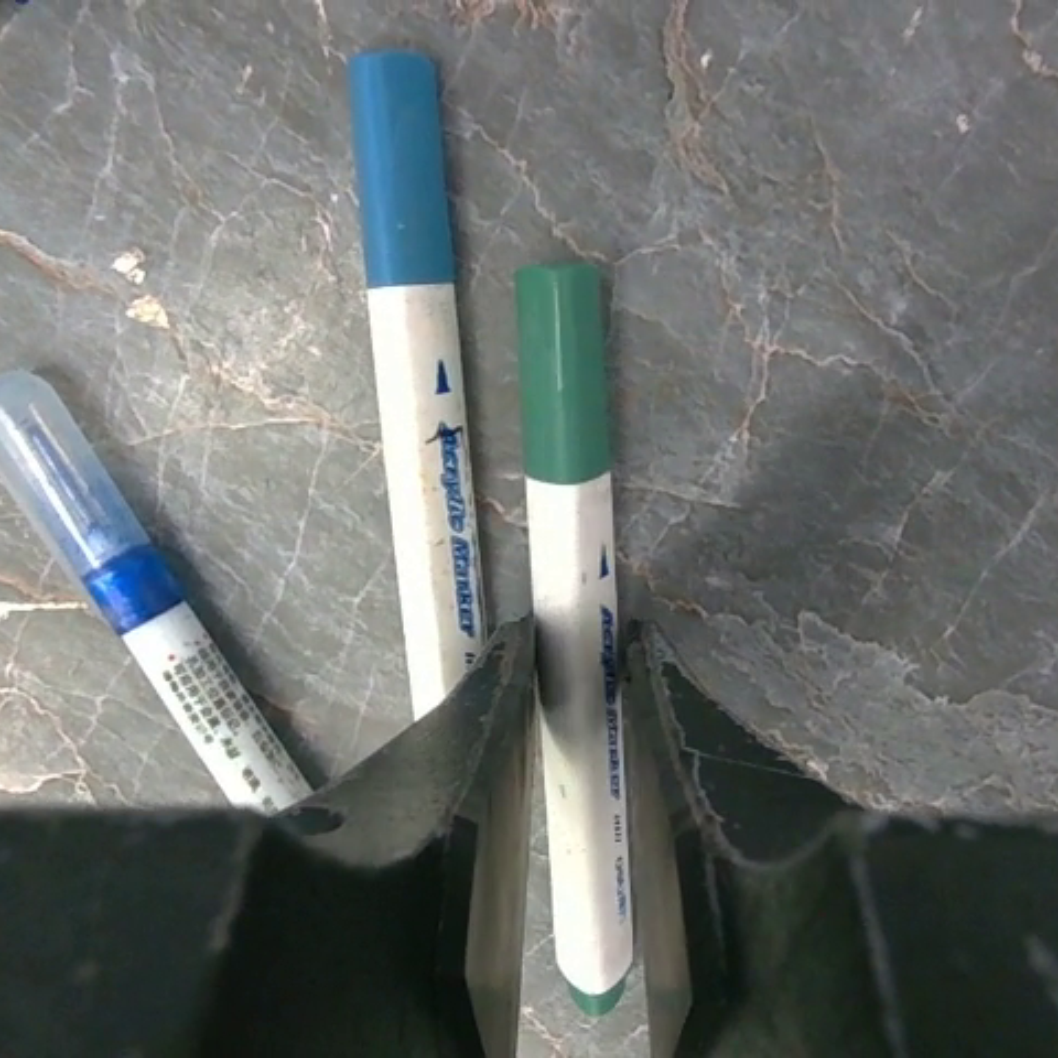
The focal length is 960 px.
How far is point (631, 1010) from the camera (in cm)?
17.0
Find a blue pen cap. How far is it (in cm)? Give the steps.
Location: (393, 76)
Edges: (355, 172), (440, 164)
Size in pixels = √((440 - 355)² + (172 - 164)²) = 85 px
True size ≈ 1.2 cm
Distance from the camera = focal length · true size / size in pixels = 960 · 1.2 / 85 = 13.6 cm
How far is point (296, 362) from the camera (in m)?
0.15
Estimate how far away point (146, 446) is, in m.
0.15
